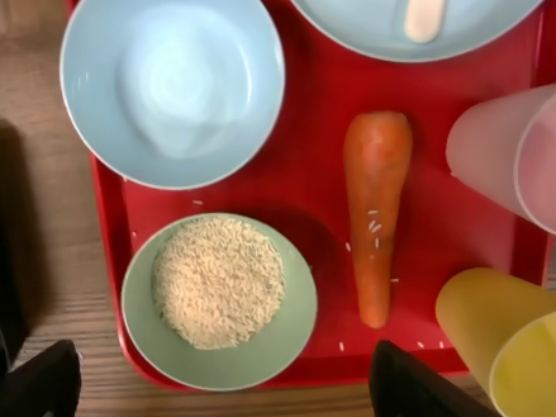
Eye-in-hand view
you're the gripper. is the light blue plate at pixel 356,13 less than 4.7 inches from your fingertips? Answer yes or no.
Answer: no
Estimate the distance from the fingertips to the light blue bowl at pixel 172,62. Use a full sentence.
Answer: The gap from the gripper tips to the light blue bowl at pixel 172,62 is around 8.3 inches.
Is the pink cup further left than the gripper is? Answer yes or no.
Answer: no
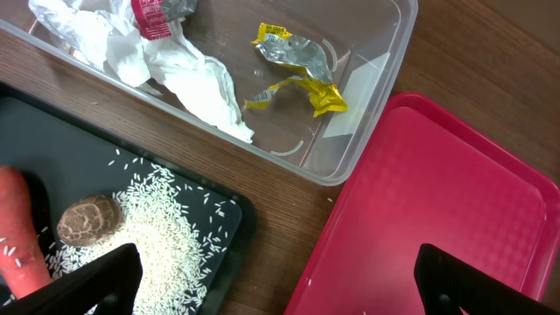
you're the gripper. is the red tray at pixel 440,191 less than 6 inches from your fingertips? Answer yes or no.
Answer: no
